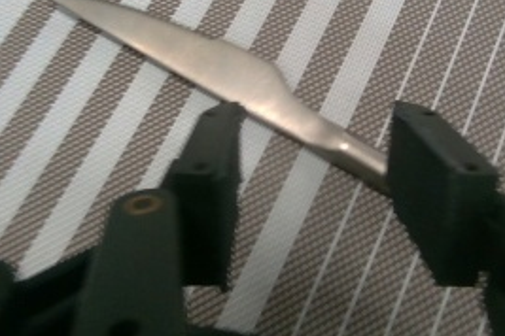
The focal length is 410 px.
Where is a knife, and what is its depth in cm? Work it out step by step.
Location: (241, 78)
Endpoints: (217, 96), (243, 50)
Size in the image = √((243 - 217)² + (96 - 50)²) = 53 px
Real size ≈ 2.0 cm
Depth = focal length · real size / size in the image = 410 · 2.0 / 53 = 15.5 cm
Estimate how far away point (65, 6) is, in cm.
16.3
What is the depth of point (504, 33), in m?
0.154
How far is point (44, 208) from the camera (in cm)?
14.2
